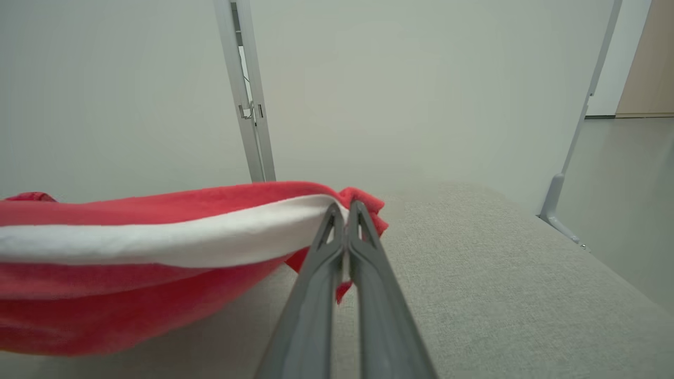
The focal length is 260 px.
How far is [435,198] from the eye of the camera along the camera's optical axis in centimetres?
47.3

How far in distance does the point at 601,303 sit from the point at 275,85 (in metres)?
0.74

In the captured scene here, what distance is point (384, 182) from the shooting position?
0.83m

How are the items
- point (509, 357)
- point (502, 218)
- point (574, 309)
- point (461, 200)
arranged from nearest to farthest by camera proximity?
1. point (509, 357)
2. point (574, 309)
3. point (502, 218)
4. point (461, 200)

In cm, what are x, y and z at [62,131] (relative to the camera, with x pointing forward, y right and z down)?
(70.4, -78.2, -16.1)

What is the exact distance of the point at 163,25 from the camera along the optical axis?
0.62 m

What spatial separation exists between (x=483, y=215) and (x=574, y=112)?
69.1 centimetres

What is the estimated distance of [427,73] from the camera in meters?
0.72

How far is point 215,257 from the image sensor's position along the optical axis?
0.11 m

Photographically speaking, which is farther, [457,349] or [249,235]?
[457,349]

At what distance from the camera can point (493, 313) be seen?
0.26 metres

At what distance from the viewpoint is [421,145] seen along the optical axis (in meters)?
0.80

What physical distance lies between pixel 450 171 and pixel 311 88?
0.51m

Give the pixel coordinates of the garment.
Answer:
(158,237)

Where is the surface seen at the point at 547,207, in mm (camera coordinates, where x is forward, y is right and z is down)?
(921, 760, 71)

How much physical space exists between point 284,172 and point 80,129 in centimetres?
58.5

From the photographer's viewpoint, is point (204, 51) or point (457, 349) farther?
point (204, 51)

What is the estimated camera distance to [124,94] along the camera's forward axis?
680 millimetres
